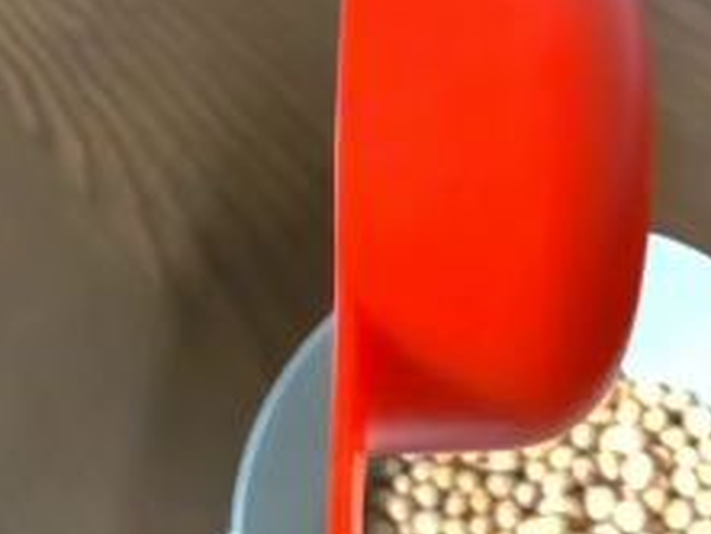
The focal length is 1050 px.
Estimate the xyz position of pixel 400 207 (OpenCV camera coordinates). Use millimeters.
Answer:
(3, -5, 81)

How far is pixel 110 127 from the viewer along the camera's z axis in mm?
463

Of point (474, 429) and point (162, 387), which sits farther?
point (162, 387)

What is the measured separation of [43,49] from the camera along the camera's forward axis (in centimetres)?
52.2

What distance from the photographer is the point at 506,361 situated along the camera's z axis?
0.276ft

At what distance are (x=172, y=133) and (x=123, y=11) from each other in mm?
103

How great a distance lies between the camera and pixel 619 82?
0.086m

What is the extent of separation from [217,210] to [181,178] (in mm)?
30

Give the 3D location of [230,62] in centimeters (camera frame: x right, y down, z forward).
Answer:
(-5.5, -8.8, 45.4)

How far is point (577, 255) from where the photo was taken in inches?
3.28

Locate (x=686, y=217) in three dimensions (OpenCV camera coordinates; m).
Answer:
(0.100, -0.015, 0.320)

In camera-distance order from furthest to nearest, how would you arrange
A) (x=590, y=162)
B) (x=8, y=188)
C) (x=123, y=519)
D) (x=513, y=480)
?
1. (x=8, y=188)
2. (x=123, y=519)
3. (x=513, y=480)
4. (x=590, y=162)

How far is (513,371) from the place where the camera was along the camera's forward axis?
8.5cm

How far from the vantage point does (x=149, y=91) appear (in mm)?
465

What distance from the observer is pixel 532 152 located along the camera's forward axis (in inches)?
3.25

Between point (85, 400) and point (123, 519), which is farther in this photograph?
point (85, 400)

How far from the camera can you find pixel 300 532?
23.2 centimetres

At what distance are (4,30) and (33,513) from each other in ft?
0.961

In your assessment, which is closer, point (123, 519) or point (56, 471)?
point (123, 519)

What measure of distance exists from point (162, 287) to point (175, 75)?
0.116m

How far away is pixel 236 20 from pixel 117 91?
63 millimetres

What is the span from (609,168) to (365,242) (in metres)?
0.021

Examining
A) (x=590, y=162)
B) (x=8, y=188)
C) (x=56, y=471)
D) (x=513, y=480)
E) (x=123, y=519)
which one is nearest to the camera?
(x=590, y=162)
